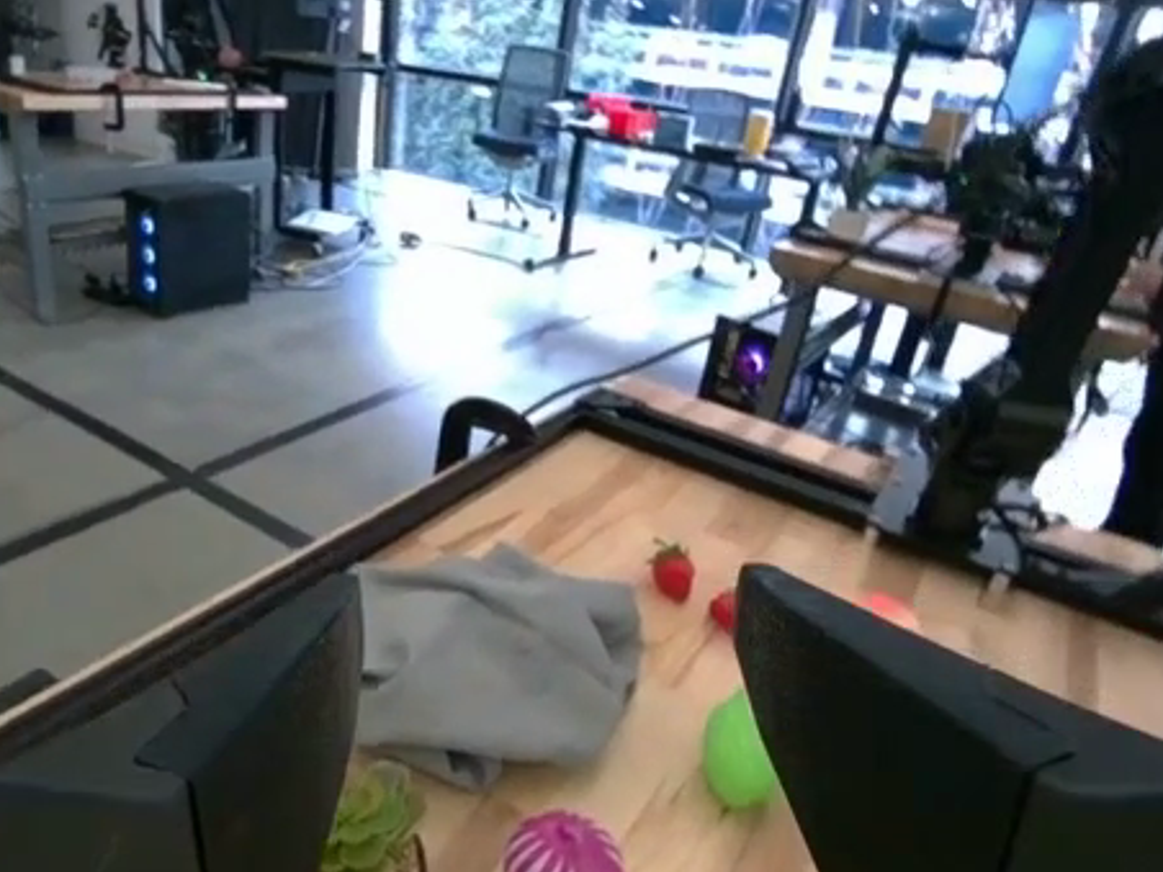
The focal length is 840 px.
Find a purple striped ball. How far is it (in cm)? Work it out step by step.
Position in the image: (559, 865)
Edge pixels: (505, 862), (621, 862)
Apparent size = 621 − 505 = 116 px
Real size ≈ 5.4 cm
Distance = focal length × real size / apparent size = 840 × 5.4 / 116 = 39.1 cm
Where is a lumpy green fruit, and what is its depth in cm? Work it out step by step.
Position in the image: (737, 770)
Edge pixels: (716, 709), (751, 805)
Apparent size = √((751 − 716)² + (805 − 709)²) = 102 px
Real size ≈ 5.4 cm
Distance = focal length × real size / apparent size = 840 × 5.4 / 102 = 44.5 cm
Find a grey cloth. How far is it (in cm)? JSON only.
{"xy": [503, 641], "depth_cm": 49.5}
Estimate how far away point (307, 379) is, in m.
3.097
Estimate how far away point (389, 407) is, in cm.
294.0
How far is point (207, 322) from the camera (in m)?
3.517
